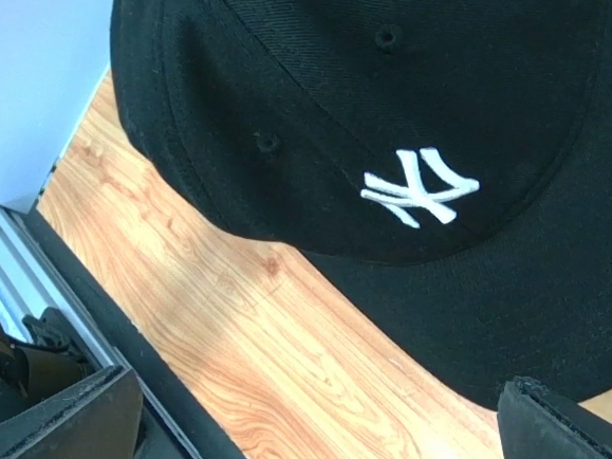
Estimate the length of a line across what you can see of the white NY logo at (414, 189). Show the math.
Physical span ≈ 2.5 cm
Endpoints: (395, 214), (440, 157)
Span in the image = √((440 − 395)² + (214 − 157)²) = 73 px
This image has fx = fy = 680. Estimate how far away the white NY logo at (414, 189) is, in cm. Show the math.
Depth = focal length × physical span ÷ span in the image = 680 × 2.5 ÷ 73 = 23.3 cm
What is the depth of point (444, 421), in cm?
39.0
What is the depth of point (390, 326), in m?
0.306
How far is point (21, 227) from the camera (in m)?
0.750
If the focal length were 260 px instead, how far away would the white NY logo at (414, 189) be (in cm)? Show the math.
Depth = focal length × physical span ÷ span in the image = 260 × 2.5 ÷ 73 = 8.9 cm
